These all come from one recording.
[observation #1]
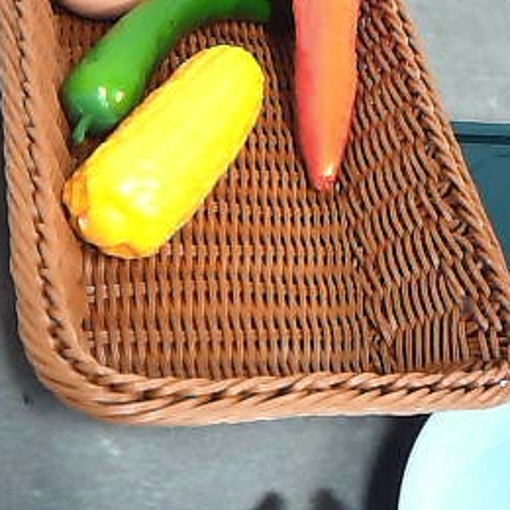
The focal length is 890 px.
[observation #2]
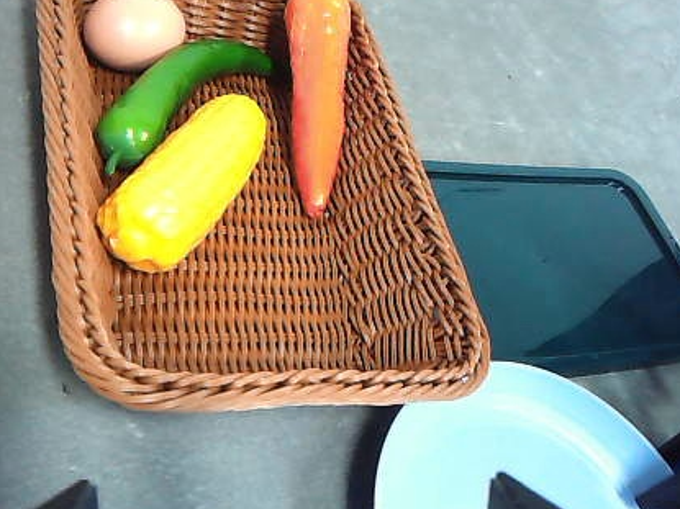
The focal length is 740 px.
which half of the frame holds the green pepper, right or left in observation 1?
left

